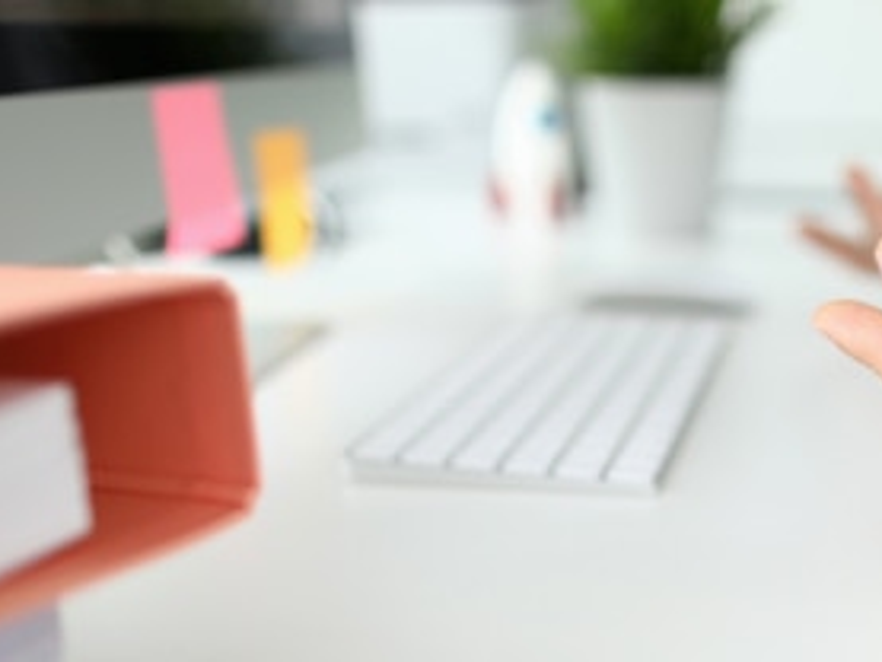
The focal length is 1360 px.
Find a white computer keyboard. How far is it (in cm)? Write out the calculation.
Position in the image: (555, 405)
Opposite edges: (348, 459), (721, 351)
Span in the image = sqrt((721 - 348)^2 + (459 - 351)^2) = 388 px
Real span: about 16.1 cm
Depth = focal length * real span / span in the image = 1360 * 16.1 / 388 = 56.4 cm
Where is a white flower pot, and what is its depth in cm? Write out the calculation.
Position in the image: (651, 154)
Opposite edges: (644, 81), (660, 237)
Span in the image = sqrt((660 - 644)^2 + (237 - 81)^2) = 157 px
Real span: about 12.0 cm
Depth = focal length * real span / span in the image = 1360 * 12.0 / 157 = 103.9 cm
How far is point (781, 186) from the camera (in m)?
1.428
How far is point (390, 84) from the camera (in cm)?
124.1
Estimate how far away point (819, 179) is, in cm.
141.5
